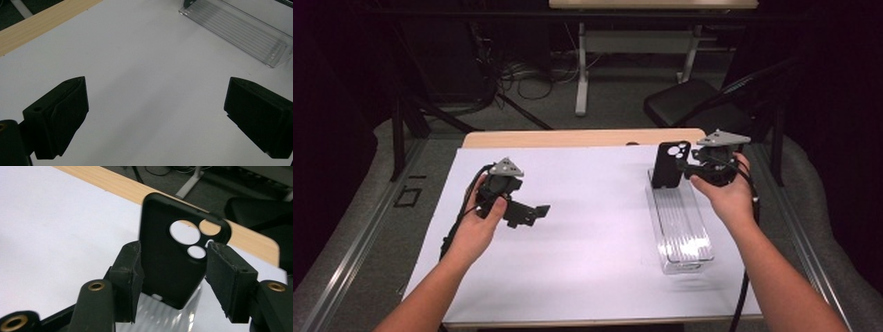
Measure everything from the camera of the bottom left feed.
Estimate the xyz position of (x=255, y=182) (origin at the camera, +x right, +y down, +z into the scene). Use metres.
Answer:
(1.072, -0.650, 1.702)

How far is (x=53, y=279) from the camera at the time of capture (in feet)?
0.907

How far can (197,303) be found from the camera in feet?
0.890

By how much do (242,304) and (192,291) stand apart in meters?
0.152

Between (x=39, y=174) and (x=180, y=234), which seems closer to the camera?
(x=180, y=234)

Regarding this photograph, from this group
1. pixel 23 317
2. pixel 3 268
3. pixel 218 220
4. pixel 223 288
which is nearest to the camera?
pixel 23 317

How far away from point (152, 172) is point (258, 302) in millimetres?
1709

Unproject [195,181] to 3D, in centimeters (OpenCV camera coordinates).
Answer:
(42.2, -58.3, 154.9)

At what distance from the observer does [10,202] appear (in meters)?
0.361

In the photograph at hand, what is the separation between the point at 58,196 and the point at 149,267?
0.277 m

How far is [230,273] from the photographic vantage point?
74 millimetres

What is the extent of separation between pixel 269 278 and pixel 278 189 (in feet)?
6.032

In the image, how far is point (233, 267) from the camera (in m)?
0.072

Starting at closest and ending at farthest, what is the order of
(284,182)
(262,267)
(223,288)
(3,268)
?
(223,288) < (3,268) < (262,267) < (284,182)

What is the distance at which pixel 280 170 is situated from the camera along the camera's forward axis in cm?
123.5

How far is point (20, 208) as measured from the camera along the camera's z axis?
0.353 metres

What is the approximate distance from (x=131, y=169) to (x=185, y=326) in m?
1.606

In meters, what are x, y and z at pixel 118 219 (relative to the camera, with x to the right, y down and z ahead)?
(-0.052, -0.057, 0.358)

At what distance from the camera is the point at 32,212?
0.351 metres

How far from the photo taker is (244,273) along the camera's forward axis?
69 mm

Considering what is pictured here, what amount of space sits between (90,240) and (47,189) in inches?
6.68

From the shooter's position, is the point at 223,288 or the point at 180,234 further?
the point at 180,234
